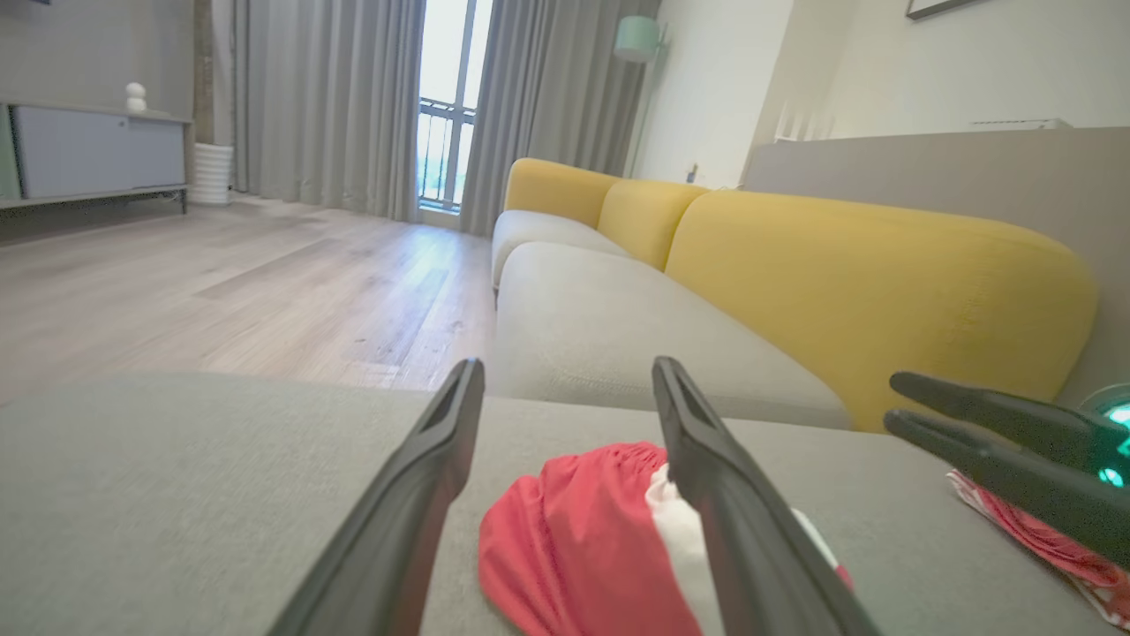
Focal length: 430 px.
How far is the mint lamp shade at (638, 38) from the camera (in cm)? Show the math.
Actual size ≈ 28.5 cm
Edge pixels: (617, 35), (660, 42)
Size in the image = sqrt((660 - 617)^2 + (42 - 35)^2) = 44 px
Depth = focal length * actual size / size in the image = 430 * 28.5 / 44 = 278.5 cm
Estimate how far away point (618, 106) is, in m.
3.41
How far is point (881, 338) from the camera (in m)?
0.74
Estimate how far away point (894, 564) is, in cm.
29.0
